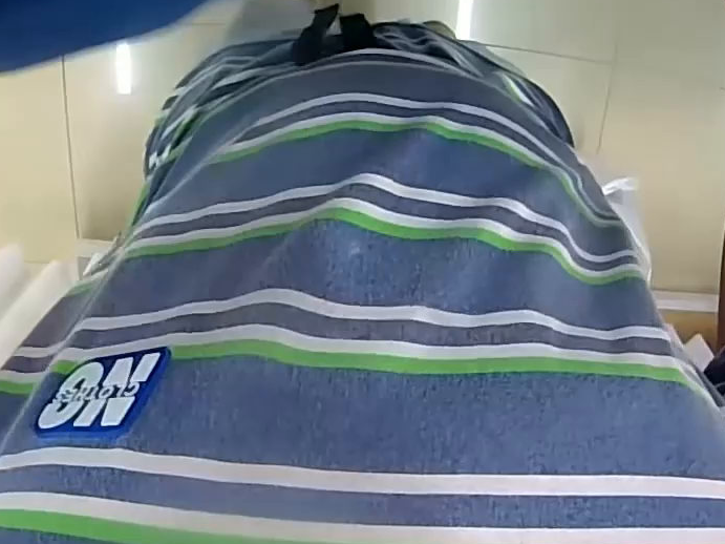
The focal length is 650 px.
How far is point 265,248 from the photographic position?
26.3 centimetres

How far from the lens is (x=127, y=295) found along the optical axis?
25.9cm

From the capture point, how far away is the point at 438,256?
0.263 meters

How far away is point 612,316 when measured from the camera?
25.2 centimetres

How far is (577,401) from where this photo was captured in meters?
0.208
